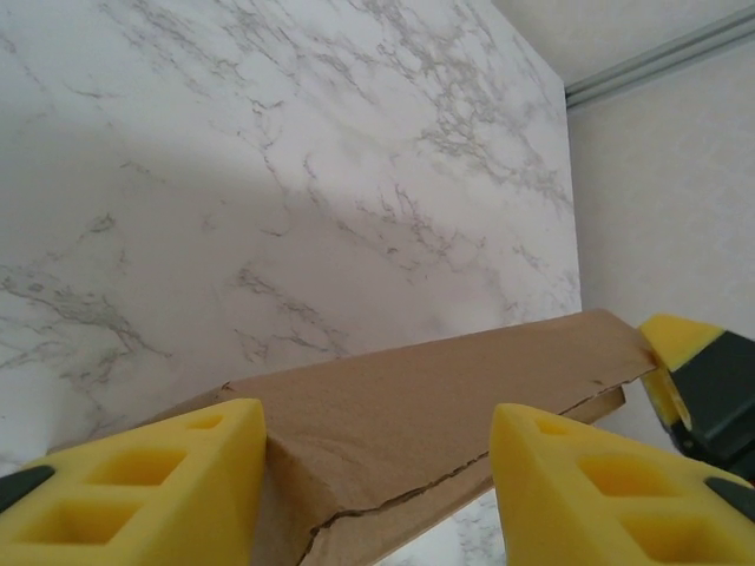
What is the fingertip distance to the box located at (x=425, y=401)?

46 mm

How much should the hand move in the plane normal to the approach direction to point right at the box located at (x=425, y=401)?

right: 13 mm and down: 27 mm

